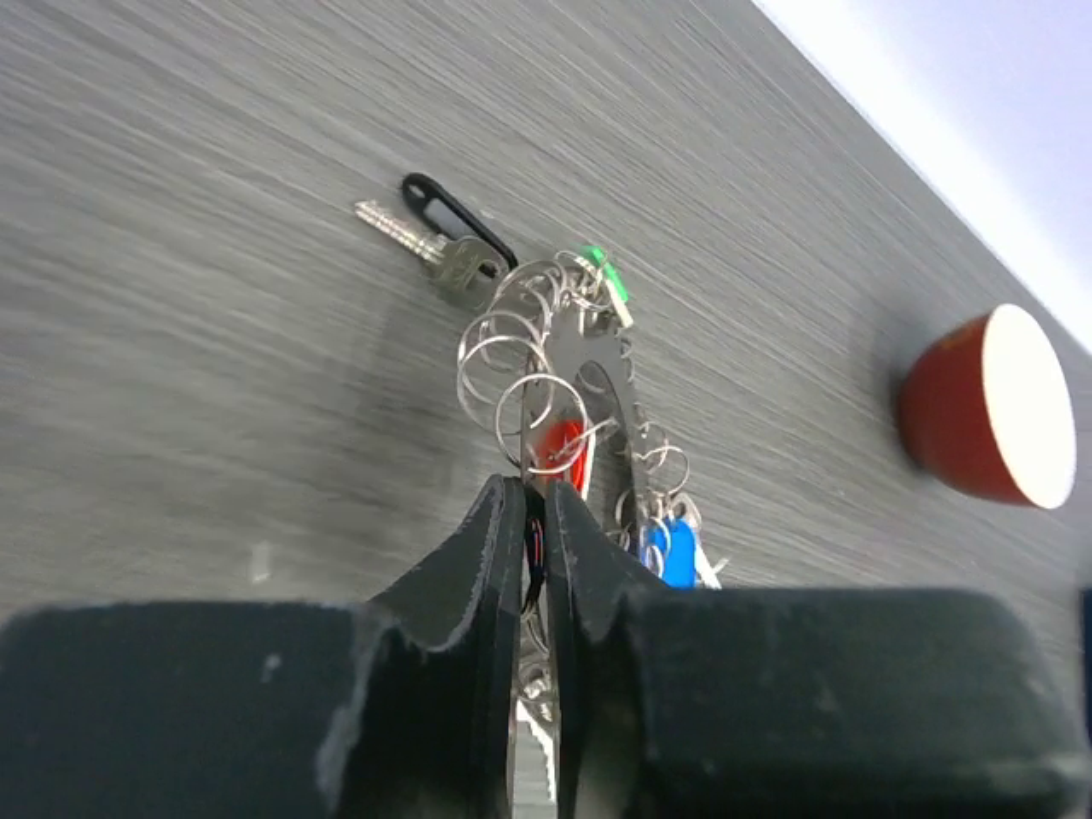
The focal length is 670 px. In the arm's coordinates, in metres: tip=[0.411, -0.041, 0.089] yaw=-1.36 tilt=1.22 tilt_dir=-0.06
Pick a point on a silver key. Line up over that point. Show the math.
Silver key: pixel (453, 263)
Going straight down, the gripper lands at: (389, 520)
Gap right in the picture ≈ 0.017 m
Gap up in the picture ≈ 0.089 m
Picture right, in the arm's axes = (cos(yaw), sin(yaw)) = (cos(-1.36), sin(-1.36)) = (0.209, -0.978)
Picture up, in the arm's axes = (-sin(yaw), cos(yaw)) = (0.978, 0.209)
Move = gap right × picture right + gap up × picture up = 0.017 × (0.209, -0.978) + 0.089 × (0.978, 0.209) = (0.091, 0.002) m
Target = tip + move = (0.411, -0.041) + (0.091, 0.002) = (0.502, -0.039) m
Distance to move = √(0.091² + 0.002²) = 0.091 m
Lined up before the move (within 0.02 m)? 0.091 ≥ 0.02, so no
